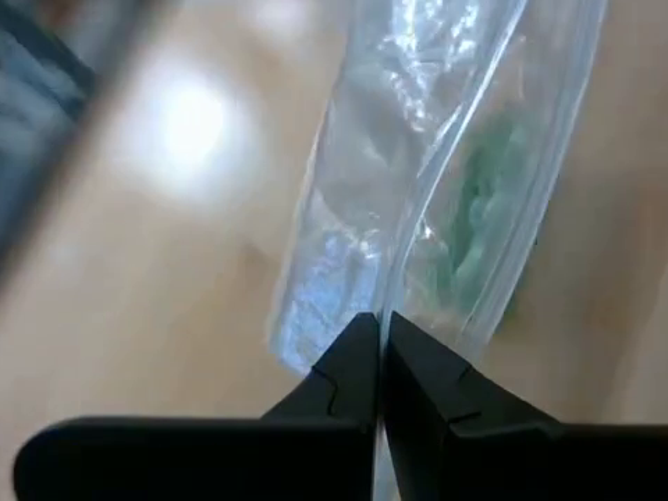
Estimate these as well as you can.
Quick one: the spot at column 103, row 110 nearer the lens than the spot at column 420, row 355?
no
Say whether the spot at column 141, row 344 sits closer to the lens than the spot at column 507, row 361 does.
no
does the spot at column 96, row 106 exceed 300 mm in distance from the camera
yes
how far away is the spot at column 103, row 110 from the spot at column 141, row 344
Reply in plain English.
I get 349 mm.
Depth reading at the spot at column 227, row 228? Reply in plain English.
Estimated at 390 mm.
